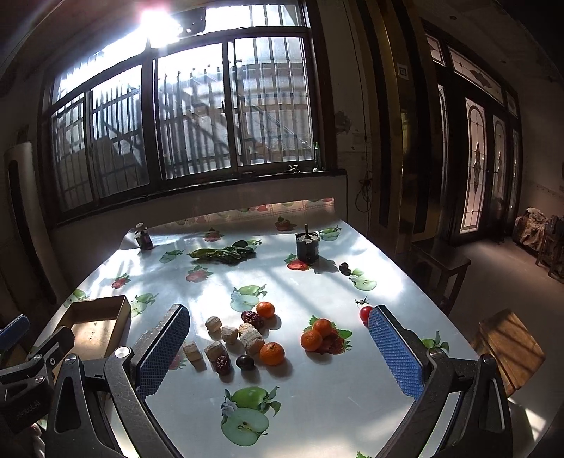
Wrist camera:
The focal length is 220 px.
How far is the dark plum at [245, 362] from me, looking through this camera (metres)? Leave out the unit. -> 0.270
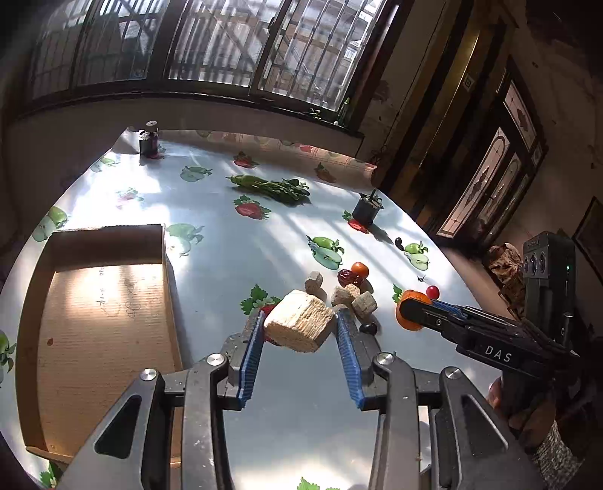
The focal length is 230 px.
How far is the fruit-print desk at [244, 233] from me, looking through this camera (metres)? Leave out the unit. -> 0.388
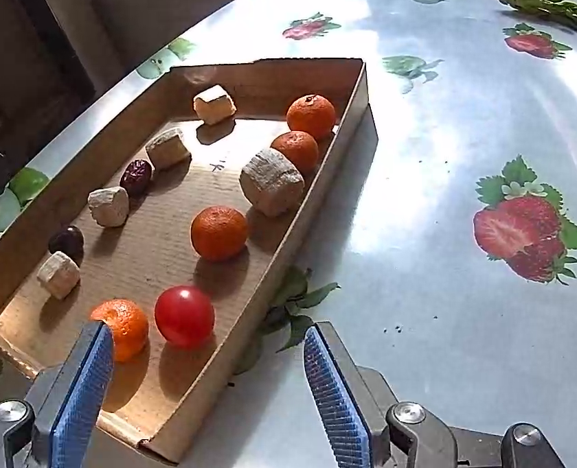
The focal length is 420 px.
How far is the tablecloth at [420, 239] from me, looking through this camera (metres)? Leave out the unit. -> 0.227
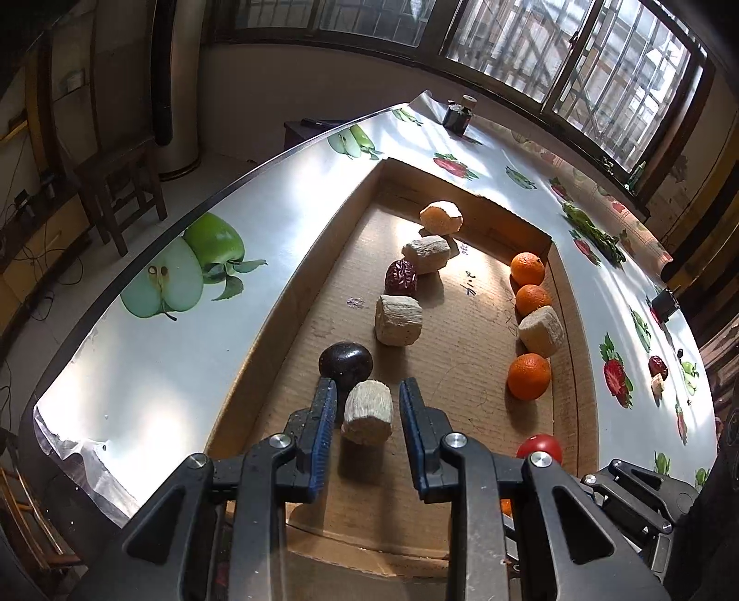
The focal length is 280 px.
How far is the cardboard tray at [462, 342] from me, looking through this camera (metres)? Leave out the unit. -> 0.185
